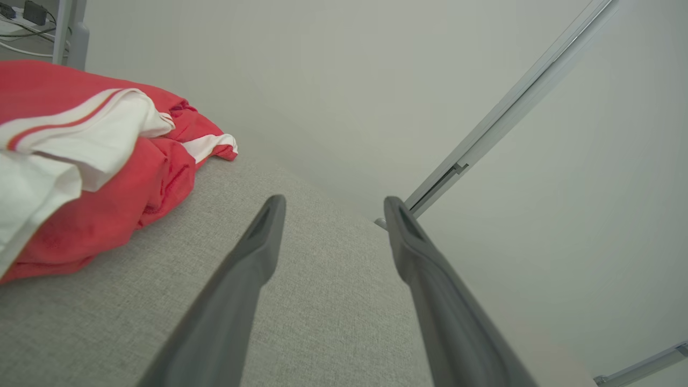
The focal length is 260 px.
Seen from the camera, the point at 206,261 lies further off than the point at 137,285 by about 42 millimetres.
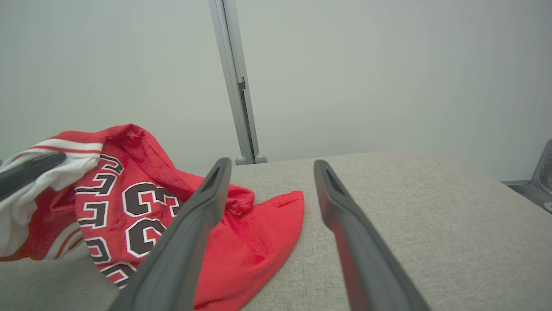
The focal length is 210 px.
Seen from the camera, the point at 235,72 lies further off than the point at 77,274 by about 398 millimetres.
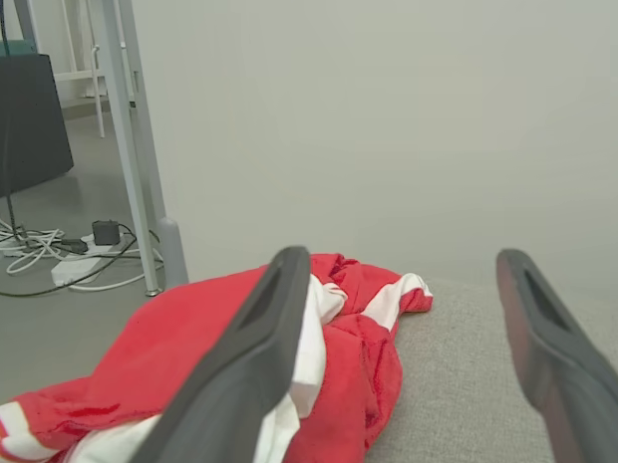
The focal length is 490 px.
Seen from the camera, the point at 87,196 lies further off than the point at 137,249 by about 453 millimetres.
